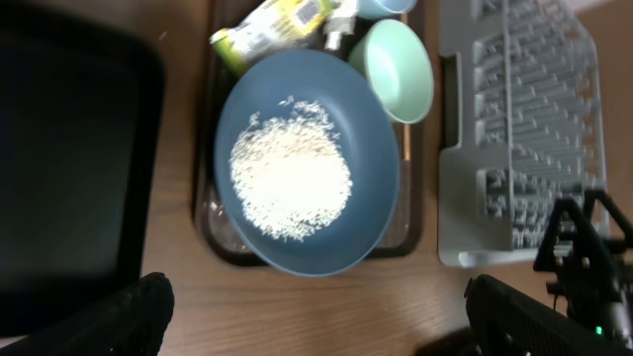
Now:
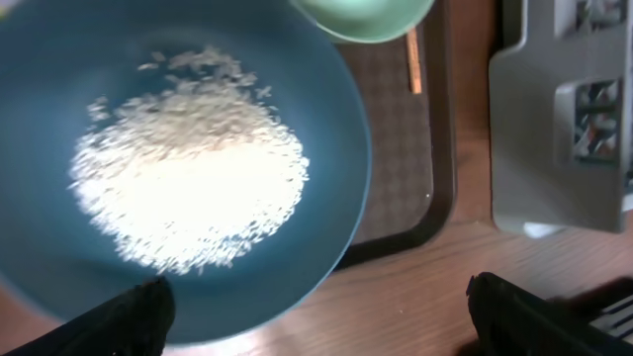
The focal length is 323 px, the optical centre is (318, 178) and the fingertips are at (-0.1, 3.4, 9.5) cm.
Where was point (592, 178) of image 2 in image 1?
[497, 223]
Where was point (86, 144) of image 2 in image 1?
[243, 137]
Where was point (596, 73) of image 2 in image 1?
[496, 165]
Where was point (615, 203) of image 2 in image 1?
[509, 237]
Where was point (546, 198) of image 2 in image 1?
[472, 235]
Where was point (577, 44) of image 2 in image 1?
[486, 150]
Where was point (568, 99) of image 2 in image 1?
[482, 177]
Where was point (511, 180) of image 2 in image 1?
[451, 225]
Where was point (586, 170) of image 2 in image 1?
[493, 218]
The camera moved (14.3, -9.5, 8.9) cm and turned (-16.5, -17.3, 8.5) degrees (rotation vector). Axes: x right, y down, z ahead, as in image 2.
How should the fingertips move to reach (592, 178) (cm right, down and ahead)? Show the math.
In image 1: (497, 223)
Lens distortion: small
Corrected for the turn = (497, 223) rotated by (16.5, 17.3, -8.5) degrees = (659, 85)
Shift in y = 85 - 178 = -93 px
Pixels from centre = 85 - 178 = -93 px
Depth = (focal length × move down - pixels from centre × move ahead) / shift = (323 × (-9.5) - (-93) × 8.9) / (-93) = (-3068.5 - (-827.7)) / (-93) = -2240.8 / (-93) = 24.1 cm
Right of the camera ≈ 20.8 cm
Down from the camera ≈ 0.0 cm
Offset = (right, down, depth) - fingertips = (20.8, 0.0, 24.1) - (-0.1, 3.4, 9.5) = (20.9, -3.4, 14.6) cm
Between the fingers? no
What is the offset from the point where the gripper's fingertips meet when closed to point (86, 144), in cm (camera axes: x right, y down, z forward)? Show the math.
In image 1: (243, 137)
Lens distortion: small
Corrected for the turn = (243, 137) rotated by (16.5, 17.3, -8.5) degrees = (328, 43)
Shift in x = 328 - 86 = 242 px
Pixels from centre = 328 - 318 = 10 px
Depth = (focal length × move right - pixels from centre × move ahead) / shift = (323 × 14.3 - 10 × 8.9) / 242 = (4618.9 - 89) / 242 = 4529.9 / 242 = 18.7 cm
Right of the camera ≈ -13.7 cm
Down from the camera ≈ -2.0 cm
Offset = (right, down, depth) - fingertips = (-13.7, -2.0, 18.7) - (-0.1, 3.4, 9.5) = (-13.6, -5.4, 9.2) cm
Between the fingers? no
